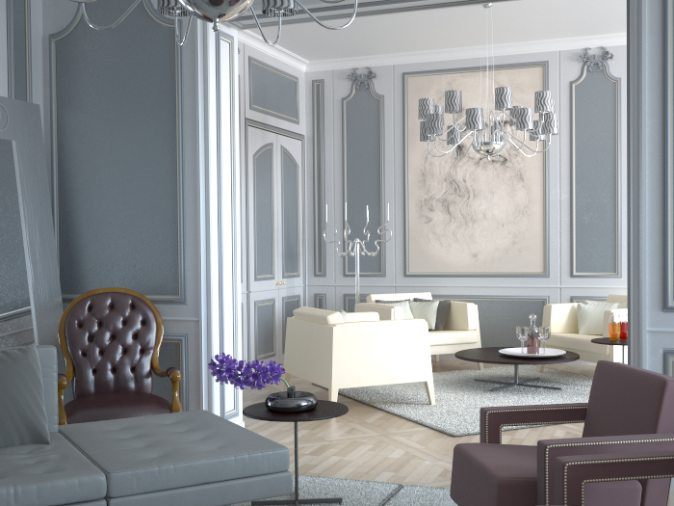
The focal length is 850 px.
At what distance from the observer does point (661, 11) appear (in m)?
3.54

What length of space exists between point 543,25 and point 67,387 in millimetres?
4526

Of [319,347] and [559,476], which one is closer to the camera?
[559,476]

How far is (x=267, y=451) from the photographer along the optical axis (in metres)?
2.76

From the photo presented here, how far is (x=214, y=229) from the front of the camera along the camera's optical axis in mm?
4349

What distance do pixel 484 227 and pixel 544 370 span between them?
139 centimetres

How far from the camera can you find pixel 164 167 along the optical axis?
14.5 feet

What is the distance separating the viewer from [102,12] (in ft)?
14.9

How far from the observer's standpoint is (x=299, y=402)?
3248 millimetres

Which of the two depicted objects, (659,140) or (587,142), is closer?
(659,140)

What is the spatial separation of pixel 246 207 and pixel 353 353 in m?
2.15

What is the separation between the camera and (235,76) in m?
4.58

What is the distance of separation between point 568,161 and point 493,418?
475 cm

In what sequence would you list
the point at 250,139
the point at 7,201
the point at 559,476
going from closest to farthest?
the point at 559,476, the point at 7,201, the point at 250,139

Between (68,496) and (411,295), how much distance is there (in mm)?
5041

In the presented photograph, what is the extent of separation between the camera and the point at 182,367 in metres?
4.36

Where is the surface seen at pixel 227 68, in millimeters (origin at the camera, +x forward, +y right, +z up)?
(4500, -572, 963)

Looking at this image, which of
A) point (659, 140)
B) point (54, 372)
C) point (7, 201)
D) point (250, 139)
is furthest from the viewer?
point (250, 139)

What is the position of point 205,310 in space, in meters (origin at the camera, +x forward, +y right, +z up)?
(4.34, -0.67, -0.29)

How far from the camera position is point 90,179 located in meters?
4.57

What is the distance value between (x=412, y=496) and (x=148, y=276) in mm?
1849

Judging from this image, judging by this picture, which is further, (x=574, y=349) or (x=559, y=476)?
(x=574, y=349)

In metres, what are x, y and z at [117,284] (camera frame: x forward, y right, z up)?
(4.51, -1.15, -0.17)
